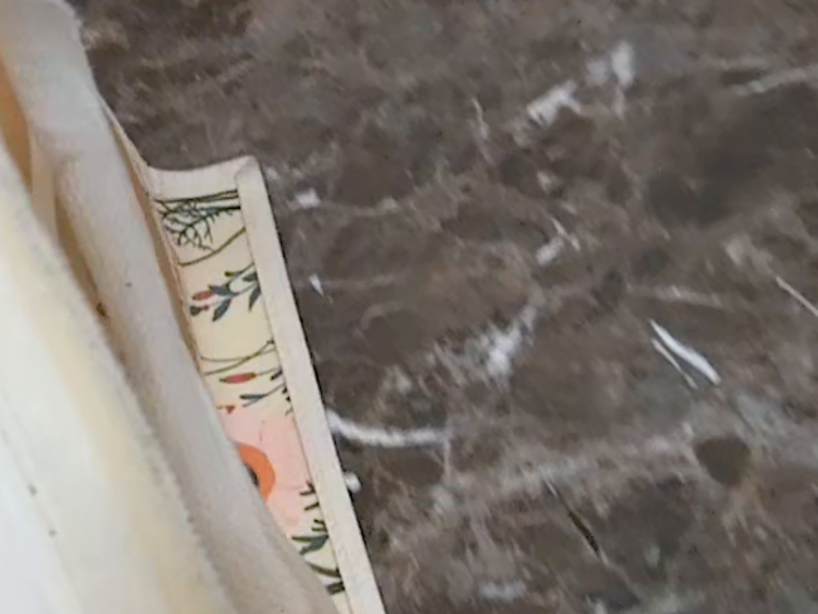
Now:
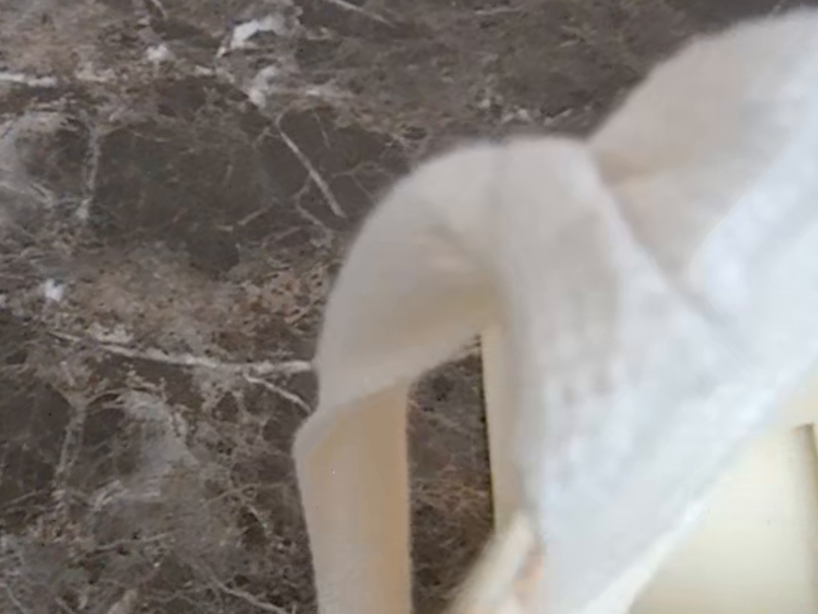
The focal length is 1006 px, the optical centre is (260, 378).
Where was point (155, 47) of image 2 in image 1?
out of view
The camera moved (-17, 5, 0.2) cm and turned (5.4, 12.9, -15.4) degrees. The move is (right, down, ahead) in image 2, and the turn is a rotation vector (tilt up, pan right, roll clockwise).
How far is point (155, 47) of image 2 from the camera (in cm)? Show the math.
Match in image 1: out of view, so can't triangulate
Estimated depth ≈ 39.7 cm
